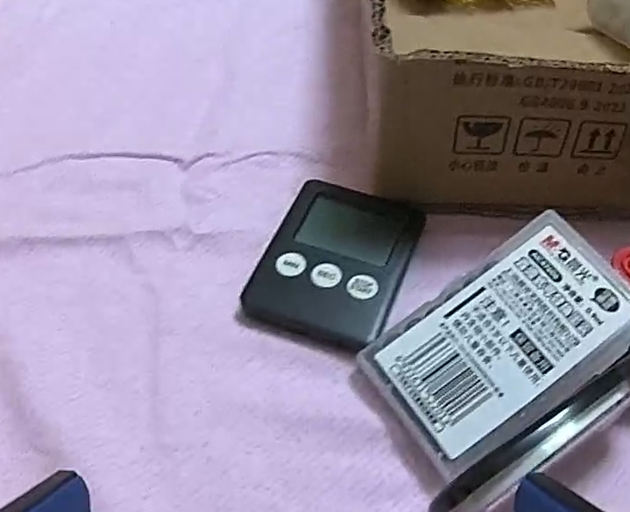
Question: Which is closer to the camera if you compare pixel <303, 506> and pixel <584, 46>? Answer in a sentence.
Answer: Pixel <303, 506> is nearer.

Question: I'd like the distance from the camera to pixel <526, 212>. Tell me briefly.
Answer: About 27.7 cm from the camera.

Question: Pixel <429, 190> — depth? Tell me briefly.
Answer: 26.9 cm or so.

